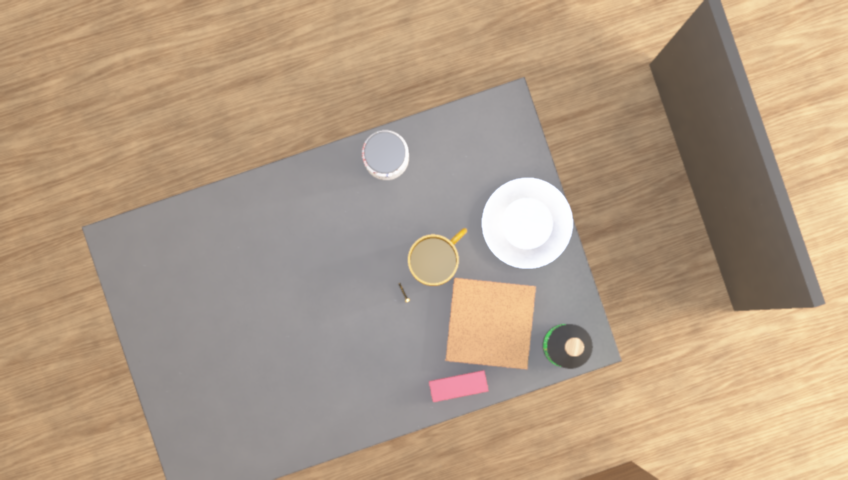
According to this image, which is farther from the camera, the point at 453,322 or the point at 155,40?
the point at 155,40

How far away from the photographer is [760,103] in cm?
490.4

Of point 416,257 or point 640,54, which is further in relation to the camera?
point 640,54

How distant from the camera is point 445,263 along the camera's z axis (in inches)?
160.95

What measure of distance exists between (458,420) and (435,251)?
2.857 ft

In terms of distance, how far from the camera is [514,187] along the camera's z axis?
4084 millimetres

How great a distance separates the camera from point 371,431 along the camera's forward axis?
4081 mm

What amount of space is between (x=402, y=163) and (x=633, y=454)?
1.181 m

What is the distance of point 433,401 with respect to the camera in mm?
4056

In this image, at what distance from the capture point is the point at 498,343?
4062 mm

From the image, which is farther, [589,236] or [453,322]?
[589,236]

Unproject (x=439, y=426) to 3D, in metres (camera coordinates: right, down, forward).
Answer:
(0.033, 0.394, 4.879)

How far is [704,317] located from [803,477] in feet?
1.300

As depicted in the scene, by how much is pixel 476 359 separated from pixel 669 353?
3.045 feet

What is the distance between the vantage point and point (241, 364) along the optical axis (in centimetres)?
408.6

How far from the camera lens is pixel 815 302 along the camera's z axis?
387.1 centimetres

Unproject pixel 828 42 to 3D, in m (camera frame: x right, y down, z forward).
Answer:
(0.860, -0.420, 4.908)
